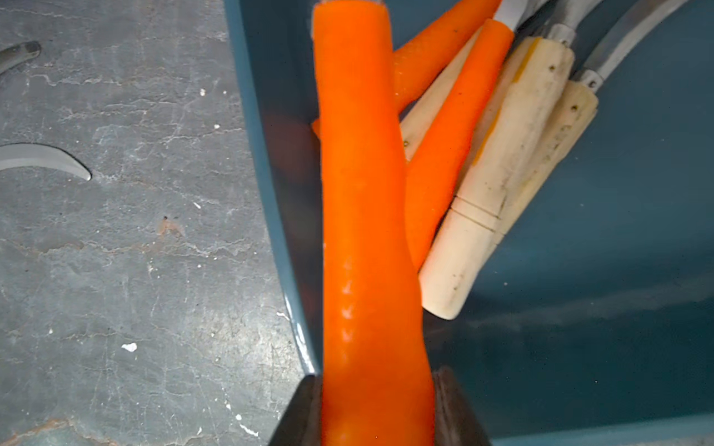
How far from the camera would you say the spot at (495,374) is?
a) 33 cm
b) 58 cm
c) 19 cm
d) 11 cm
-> c) 19 cm
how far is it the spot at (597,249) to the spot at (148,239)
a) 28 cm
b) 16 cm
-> a) 28 cm
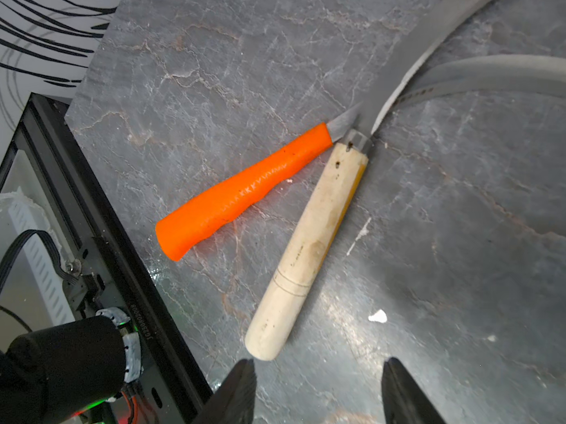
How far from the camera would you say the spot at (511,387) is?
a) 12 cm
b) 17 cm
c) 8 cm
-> a) 12 cm
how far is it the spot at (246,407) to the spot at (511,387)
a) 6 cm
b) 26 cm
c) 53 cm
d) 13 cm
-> d) 13 cm
